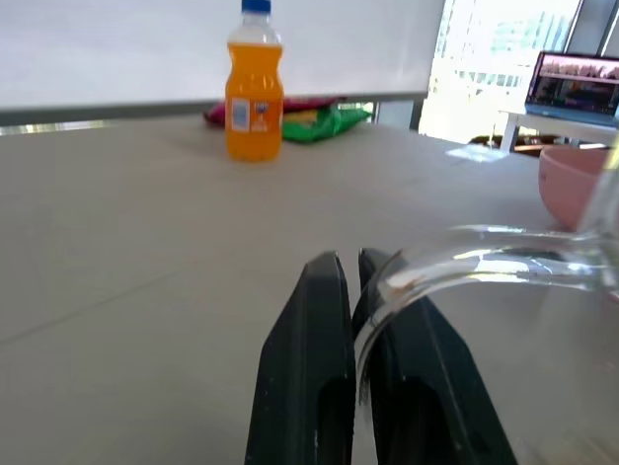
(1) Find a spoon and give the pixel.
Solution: Not in the image.
(2) How far away does the open laptop sit from the point where this was shot (cm)? Leave out the unit.
Solution: 116.2
